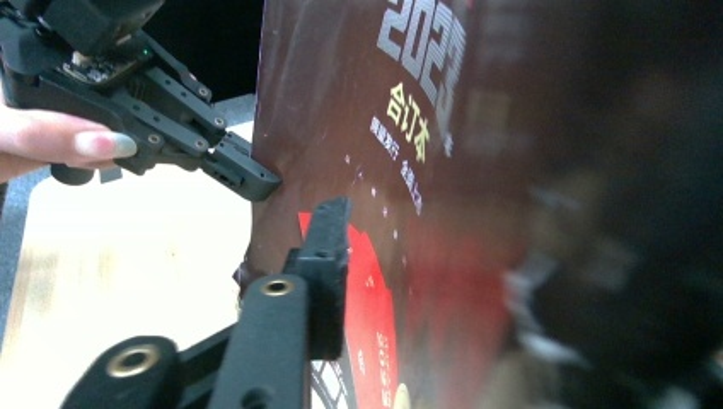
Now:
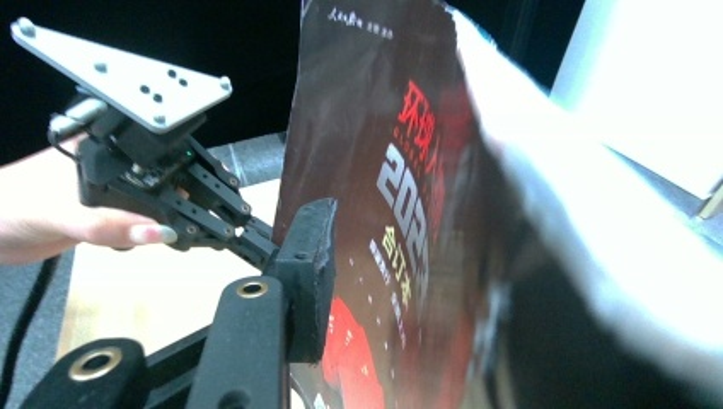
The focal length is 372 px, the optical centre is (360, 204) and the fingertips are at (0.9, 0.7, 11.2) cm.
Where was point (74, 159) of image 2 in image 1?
out of view
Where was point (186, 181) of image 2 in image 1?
[145, 86]
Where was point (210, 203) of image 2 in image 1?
[177, 115]
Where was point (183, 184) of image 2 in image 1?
[141, 91]
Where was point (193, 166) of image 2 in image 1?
[152, 69]
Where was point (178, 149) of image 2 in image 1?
[130, 43]
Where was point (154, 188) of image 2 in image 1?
[102, 86]
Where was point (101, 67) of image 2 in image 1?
out of view
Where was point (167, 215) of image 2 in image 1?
[123, 120]
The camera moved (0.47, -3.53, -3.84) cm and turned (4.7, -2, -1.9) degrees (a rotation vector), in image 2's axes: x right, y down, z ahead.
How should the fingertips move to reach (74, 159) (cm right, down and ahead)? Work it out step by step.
Same point in image 1: out of view, so can't triangulate
Estimated depth ≈ 20.0 cm
Right of the camera ≈ -15.6 cm
Down from the camera ≈ -2.4 cm
Offset = (right, down, depth) - fingertips = (-15.6, -2.4, 20.0) - (0.9, 0.7, 11.2) = (-16.5, -3.1, 8.8) cm
If I closed now, would that point be between the fingertips? no
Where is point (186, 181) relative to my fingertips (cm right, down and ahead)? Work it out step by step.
Same point in image 1: (145, 86)
Lens distortion: small
Corrected for the turn = (145, 86) rotated by (-4.7, 2, 1.9) degrees = (170, 114)
Disparity in y = 114 - 181 = -67 px
Pixels from centre = 114 - 204 = -90 px
Depth = (focal length * move down - pixels from centre * move ahead) / disparity = (372 * (-3.53) - (-90) * (-3.84)) / (-67) = (-1313.16 - 345.6) / (-67) = -1658.76 / (-67) = 24.8 cm
Right of the camera = (x - centre x) * depth / focal length = (186 - 360) * 24.8 / 372 = -11.6 cm
Down from the camera = (y - centre y) * depth / focal length = (181 - 204) * 24.8 / 372 = -1.5 cm
Offset = (right, down, depth) - fingertips = (-11.6, -1.5, 24.8) - (0.9, 0.7, 11.2) = (-12.5, -2.2, 13.6) cm
If I closed now, would that point be between the fingertips? no
